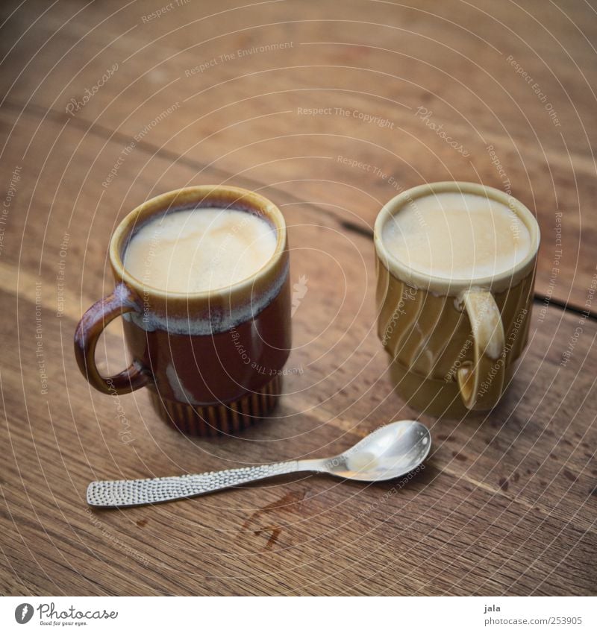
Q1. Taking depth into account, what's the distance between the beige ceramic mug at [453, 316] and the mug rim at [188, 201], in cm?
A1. 13.2 centimeters

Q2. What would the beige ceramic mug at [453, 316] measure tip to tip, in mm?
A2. 100 millimeters

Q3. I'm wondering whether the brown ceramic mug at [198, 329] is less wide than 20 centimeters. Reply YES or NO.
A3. YES

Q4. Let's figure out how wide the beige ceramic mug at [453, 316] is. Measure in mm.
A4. 64 millimeters

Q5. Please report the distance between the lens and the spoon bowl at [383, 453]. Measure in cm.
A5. 51.7 centimeters

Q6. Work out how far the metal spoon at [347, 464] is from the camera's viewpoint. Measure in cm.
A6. 51.5 centimeters

